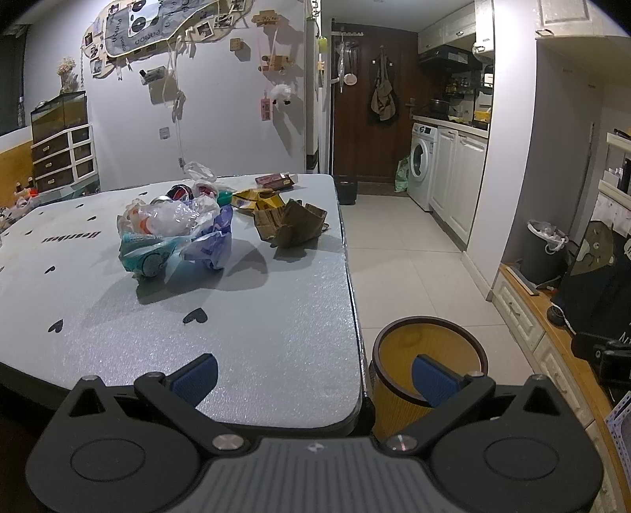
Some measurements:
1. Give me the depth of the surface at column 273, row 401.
20.9 cm
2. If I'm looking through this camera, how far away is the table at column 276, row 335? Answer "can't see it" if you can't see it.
26.7 cm
